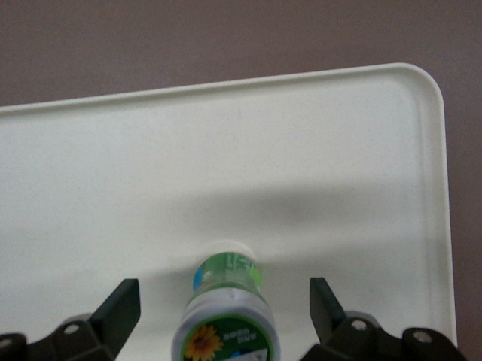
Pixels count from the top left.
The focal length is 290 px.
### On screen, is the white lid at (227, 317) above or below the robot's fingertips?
below

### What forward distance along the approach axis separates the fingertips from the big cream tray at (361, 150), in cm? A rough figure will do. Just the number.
8

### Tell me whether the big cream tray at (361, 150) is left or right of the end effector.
right

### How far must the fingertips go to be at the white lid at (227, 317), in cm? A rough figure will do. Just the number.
2

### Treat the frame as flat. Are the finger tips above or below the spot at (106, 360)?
above

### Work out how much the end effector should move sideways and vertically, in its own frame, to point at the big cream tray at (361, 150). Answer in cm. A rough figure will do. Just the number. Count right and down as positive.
[10, -7]

